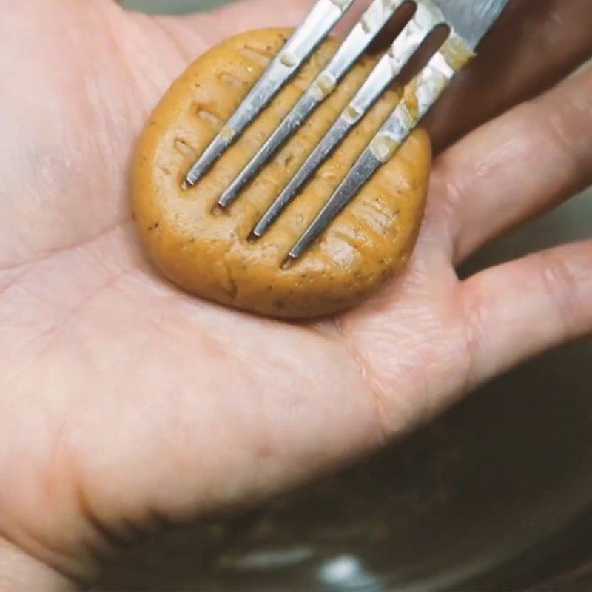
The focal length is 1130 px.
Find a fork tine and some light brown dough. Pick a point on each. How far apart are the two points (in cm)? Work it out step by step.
Fork tine: pixel (392, 132), depth ≈ 19.4 cm
Light brown dough: pixel (224, 235), depth ≈ 18.6 cm
Difference across the image ≈ 3.4 cm
Depth difference = 19.4 - 18.6 = 0.8 cm
Distance = √(difference across the image² + depth difference²) = √(3.4² + 0.8²) = 3.5 cm
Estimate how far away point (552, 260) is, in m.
0.197
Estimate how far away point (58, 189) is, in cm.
19.5
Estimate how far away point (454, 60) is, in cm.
19.7
